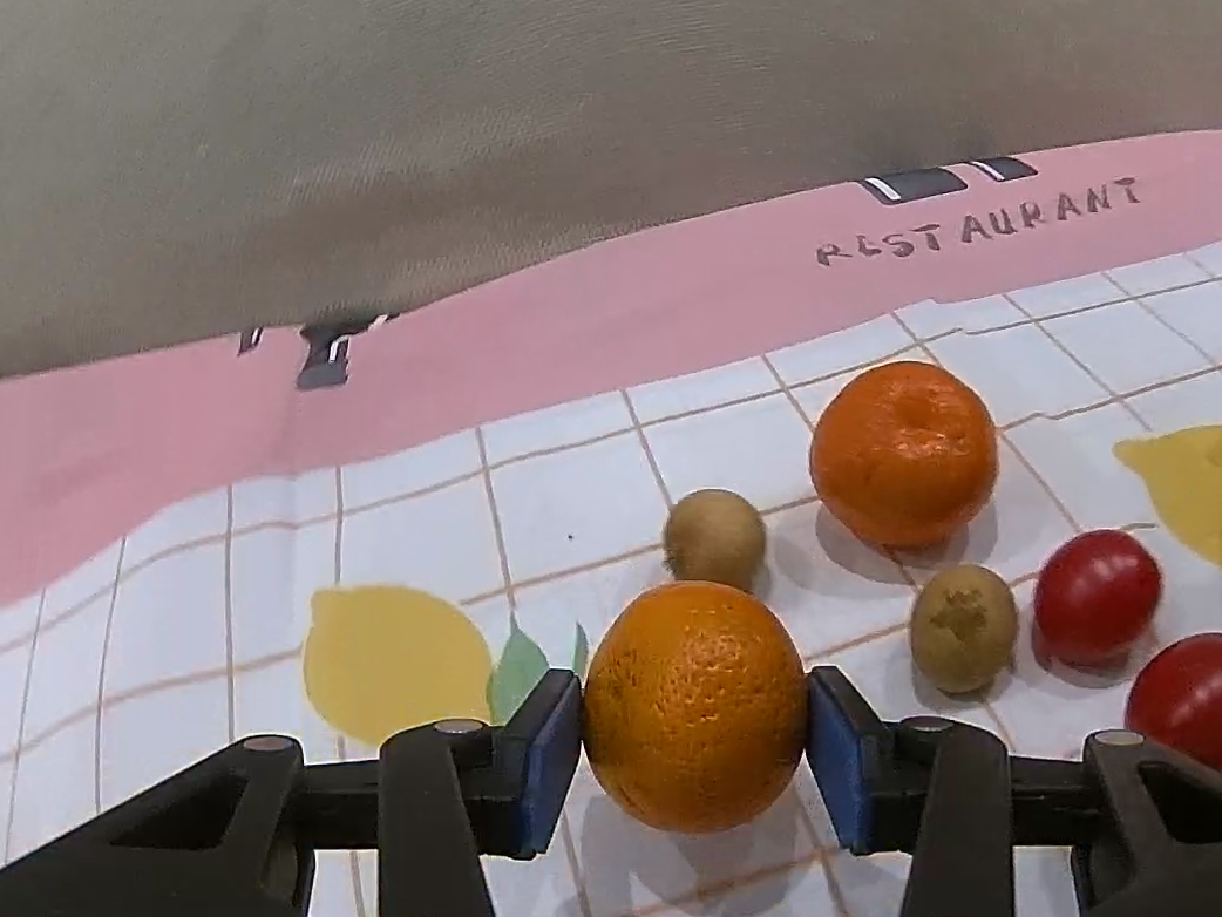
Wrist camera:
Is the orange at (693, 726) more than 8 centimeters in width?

no

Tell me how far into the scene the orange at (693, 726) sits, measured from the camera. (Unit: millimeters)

129 millimeters

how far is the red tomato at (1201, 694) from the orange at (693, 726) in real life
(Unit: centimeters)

9.6 centimeters

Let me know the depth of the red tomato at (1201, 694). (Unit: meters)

0.142 meters

